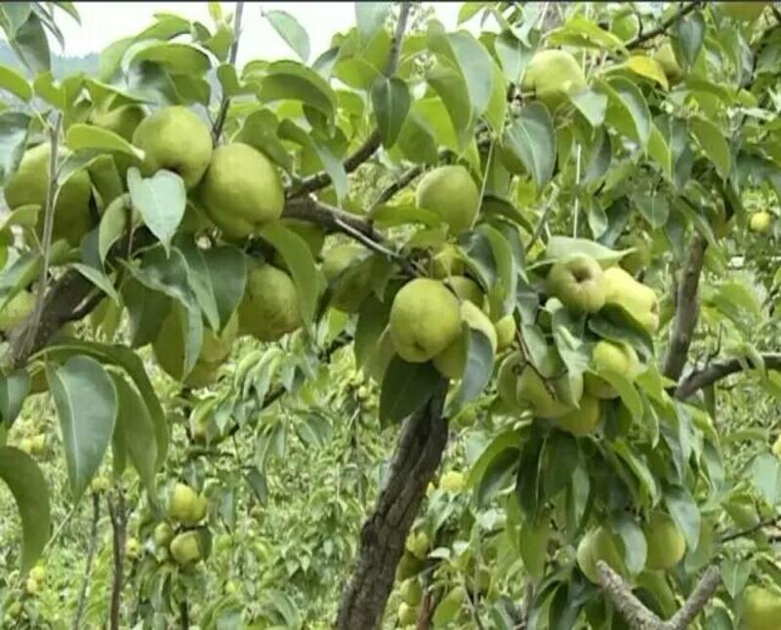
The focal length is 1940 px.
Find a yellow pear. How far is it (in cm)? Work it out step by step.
Pixel: (241, 190)
Opposite edges: (231, 143), (251, 233)
Apparent span = sqrt((251 - 231)^2 + (233 - 143)^2) = 92 px
Actual span ≈ 7.9 cm
Depth = focal length * actual span / apparent span = 1940 * 7.9 / 92 = 166.6 cm
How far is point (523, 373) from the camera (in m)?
1.963
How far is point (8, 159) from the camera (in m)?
1.573
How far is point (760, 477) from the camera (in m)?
2.394
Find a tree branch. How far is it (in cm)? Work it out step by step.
Pixel: (685, 310)
Opposite edges: (672, 378), (699, 236)
Apparent span = sqrt((699 - 672)^2 + (378 - 236)^2) = 145 px
Actual span ≈ 19.9 cm
Depth = focal length * actual span / apparent span = 1940 * 19.9 / 145 = 266.2 cm
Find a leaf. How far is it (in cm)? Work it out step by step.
Pixel: (84, 415)
Opposite edges: (80, 497), (82, 355)
Apparent span = sqrt((82 - 80)^2 + (497 - 355)^2) = 142 px
Actual span ≈ 11.2 cm
Depth = focal length * actual span / apparent span = 1940 * 11.2 / 142 = 153.0 cm
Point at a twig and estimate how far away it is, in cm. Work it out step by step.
Pixel: (46, 233)
Opposite edges: (28, 352), (60, 114)
Apparent span = sqrt((60 - 28)^2 + (352 - 114)^2) = 240 px
Actual span ≈ 18.7 cm
Depth = focal length * actual span / apparent span = 1940 * 18.7 / 240 = 151.2 cm
